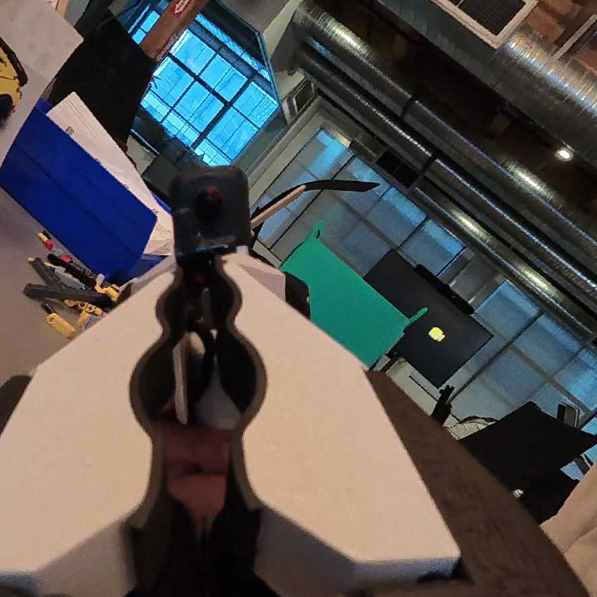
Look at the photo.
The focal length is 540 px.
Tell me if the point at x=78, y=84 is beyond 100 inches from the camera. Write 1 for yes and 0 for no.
0
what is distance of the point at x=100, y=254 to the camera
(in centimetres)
Roughly 60.1 centimetres from the viewpoint.
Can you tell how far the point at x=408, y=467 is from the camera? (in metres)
That's 0.080 metres.
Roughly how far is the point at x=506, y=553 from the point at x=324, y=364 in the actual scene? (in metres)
About 0.040 metres apart.
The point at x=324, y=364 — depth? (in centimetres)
About 9.9 centimetres from the camera.
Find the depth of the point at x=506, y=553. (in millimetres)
I'd estimate 71 millimetres.
